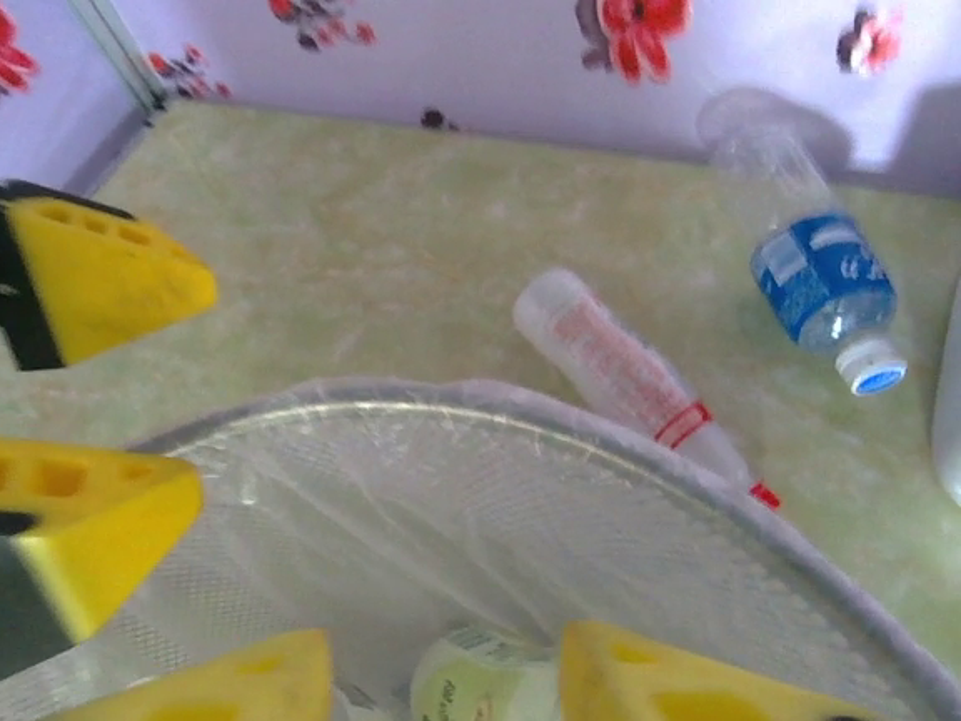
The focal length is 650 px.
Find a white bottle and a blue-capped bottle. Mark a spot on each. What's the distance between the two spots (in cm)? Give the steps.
White bottle: pixel (621, 376), depth ≈ 40.0 cm
Blue-capped bottle: pixel (821, 279), depth ≈ 39.3 cm
Offset across the image ≈ 13.5 cm
Depth offset = 40.0 - 39.3 = 0.7 cm
Total distance = sqrt(offset across the image^2 + depth offset^2) = sqrt(13.5^2 + 0.7^2) = 13.5 cm
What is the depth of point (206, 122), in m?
0.738
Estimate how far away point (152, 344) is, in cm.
58.2
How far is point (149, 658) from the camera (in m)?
0.202
